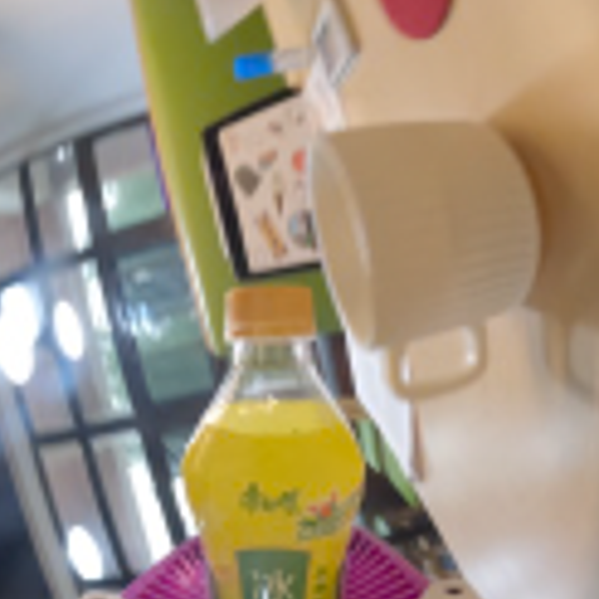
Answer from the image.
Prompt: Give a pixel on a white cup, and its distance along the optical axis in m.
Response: x=435, y=226, 0.1 meters

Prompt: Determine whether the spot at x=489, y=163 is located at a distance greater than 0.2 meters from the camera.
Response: no

